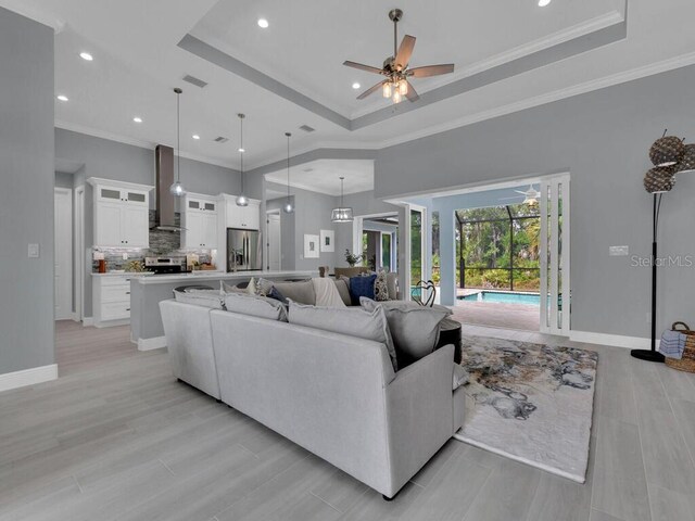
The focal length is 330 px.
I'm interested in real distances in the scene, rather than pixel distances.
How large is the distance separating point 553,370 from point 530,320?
302 centimetres

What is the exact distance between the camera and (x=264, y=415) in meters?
2.12

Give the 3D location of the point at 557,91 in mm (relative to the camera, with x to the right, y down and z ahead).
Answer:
(2832, -2276, 4406)

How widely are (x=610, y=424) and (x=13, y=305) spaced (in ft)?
16.1

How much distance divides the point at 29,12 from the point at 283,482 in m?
4.50

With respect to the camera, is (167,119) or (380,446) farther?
(167,119)

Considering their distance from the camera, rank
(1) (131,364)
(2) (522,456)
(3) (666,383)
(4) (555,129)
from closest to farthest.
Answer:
(2) (522,456) < (3) (666,383) < (1) (131,364) < (4) (555,129)

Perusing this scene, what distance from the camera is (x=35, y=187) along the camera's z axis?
308 centimetres

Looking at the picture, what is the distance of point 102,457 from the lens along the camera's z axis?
1.91 metres

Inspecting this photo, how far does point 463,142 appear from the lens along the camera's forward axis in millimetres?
5281

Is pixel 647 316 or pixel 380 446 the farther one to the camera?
pixel 647 316

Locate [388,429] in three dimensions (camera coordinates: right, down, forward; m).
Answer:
(0.18, 0.76, 1.47)

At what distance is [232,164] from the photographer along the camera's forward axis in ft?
25.7

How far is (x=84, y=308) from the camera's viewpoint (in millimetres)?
5918

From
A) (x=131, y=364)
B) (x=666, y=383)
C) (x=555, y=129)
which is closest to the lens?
(x=666, y=383)

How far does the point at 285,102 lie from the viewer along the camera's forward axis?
4.74 m

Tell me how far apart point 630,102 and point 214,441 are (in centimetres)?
563

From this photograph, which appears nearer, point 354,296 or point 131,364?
point 131,364

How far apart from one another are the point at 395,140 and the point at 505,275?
676cm

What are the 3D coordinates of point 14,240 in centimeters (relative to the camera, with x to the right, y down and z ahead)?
(-302, -18, 297)

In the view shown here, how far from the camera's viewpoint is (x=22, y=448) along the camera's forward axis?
2004mm

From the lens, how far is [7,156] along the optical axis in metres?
2.92

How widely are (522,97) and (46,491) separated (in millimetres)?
5992
